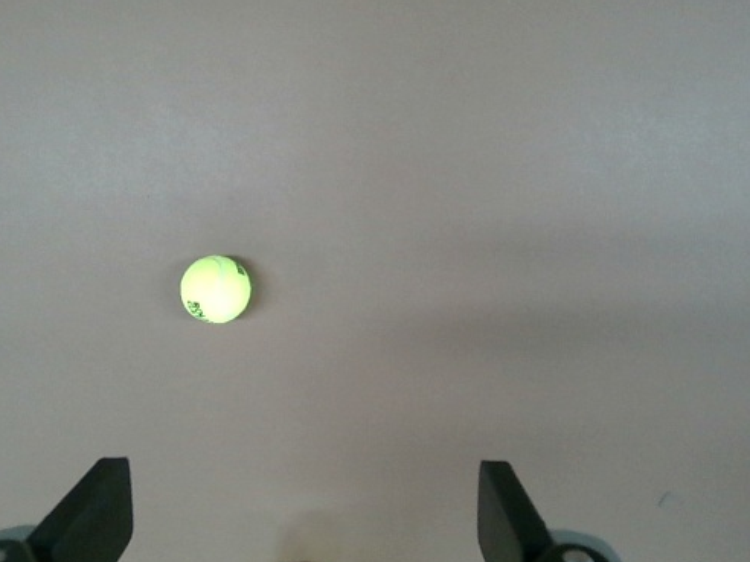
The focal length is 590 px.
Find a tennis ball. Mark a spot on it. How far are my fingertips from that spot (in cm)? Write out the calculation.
Where the fingertips would meet: at (304, 494), depth ≈ 16.4 cm
Tennis ball: at (217, 288), depth ≈ 58.1 cm
Ahead = object depth - fingertip depth = 58.1 - 16.4 = 41.7 cm
Right of the fingertips ≈ -11.2 cm
Down from the fingertips ≈ -4.6 cm
Total distance = √(ahead² + right² + down²) = √(41.7² + (-11.2)² + (-4.6)²) = 43.4 cm
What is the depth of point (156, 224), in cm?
61.8
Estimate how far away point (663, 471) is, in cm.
65.4
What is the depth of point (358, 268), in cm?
62.4
